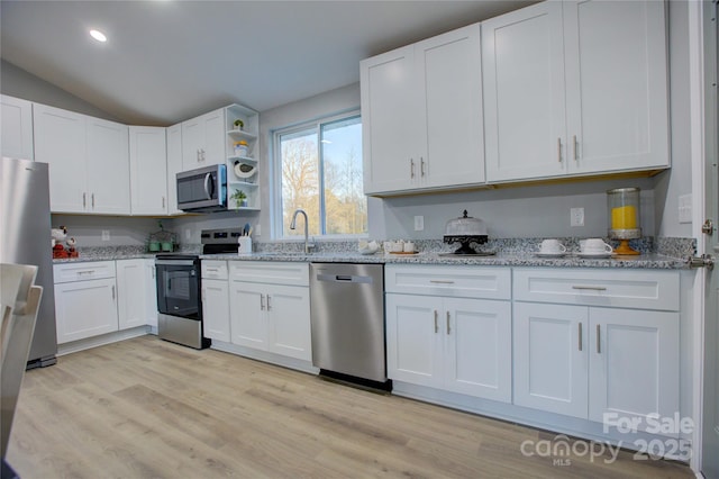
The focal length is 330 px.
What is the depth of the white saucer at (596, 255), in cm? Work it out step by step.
Edges: (576, 255), (612, 256)
Real span ~ 18.7 cm
Apparent span = sqrt((612 - 576)**2 + (256 - 255)**2) = 36 px
Distance = focal length * real span / apparent span = 330 * 18.7 / 36 = 171.4 cm
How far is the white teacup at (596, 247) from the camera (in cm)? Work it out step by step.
Edges: (579, 247), (612, 247)
Real span ~ 17.8 cm
Apparent span = 612 - 579 = 33 px
Distance = focal length * real span / apparent span = 330 * 17.8 / 33 = 178.0 cm
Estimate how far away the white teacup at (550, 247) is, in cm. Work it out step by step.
Edges: (539, 247), (566, 247)
Real span ~ 15.4 cm
Apparent span = 566 - 539 = 27 px
Distance = focal length * real span / apparent span = 330 * 15.4 / 27 = 188.2 cm
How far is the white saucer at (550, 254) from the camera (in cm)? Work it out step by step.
Edges: (534, 254), (565, 255)
Real span ~ 17.4 cm
Apparent span = sqrt((565 - 534)**2 + (255 - 254)**2) = 31 px
Distance = focal length * real span / apparent span = 330 * 17.4 / 31 = 185.2 cm
